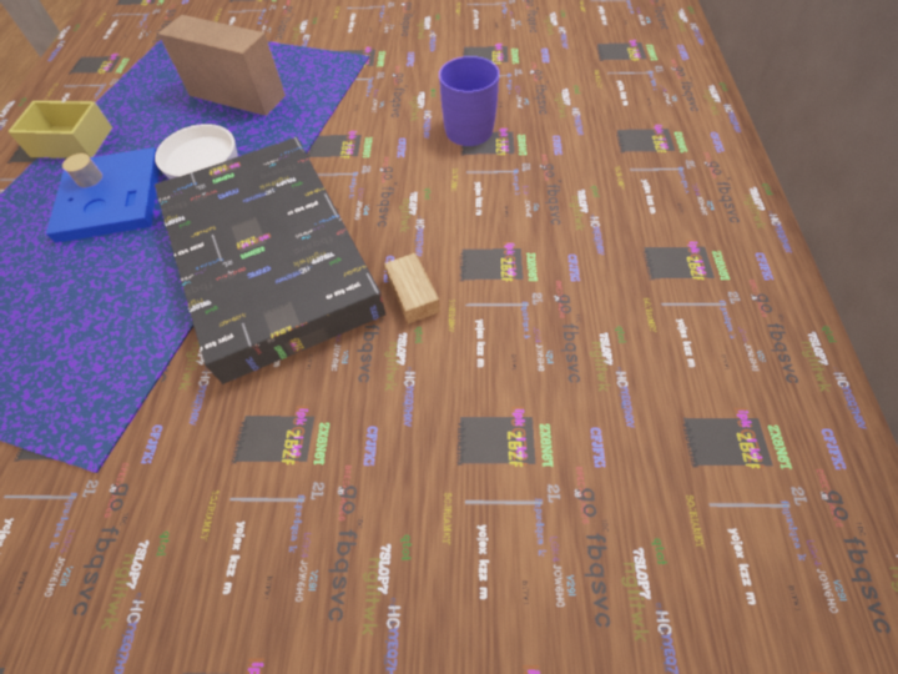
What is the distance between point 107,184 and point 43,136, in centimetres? 11.7 cm
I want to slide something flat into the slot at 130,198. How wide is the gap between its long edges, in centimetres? 1.1 cm
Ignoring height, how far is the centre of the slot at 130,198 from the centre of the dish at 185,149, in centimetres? 9.4 cm
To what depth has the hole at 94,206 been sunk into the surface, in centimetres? 0.3 cm
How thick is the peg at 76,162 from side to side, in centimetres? 2.9 cm
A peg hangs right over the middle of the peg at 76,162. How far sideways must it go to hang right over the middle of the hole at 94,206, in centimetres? 5.0 cm
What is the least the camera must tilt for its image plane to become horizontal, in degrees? 31°
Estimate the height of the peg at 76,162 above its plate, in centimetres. 2.4 cm
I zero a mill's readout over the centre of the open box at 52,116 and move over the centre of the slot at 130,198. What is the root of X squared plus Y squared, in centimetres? 17.5 cm
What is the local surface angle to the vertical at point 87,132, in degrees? 0°
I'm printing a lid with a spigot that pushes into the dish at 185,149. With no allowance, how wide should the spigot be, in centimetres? 8.8 cm
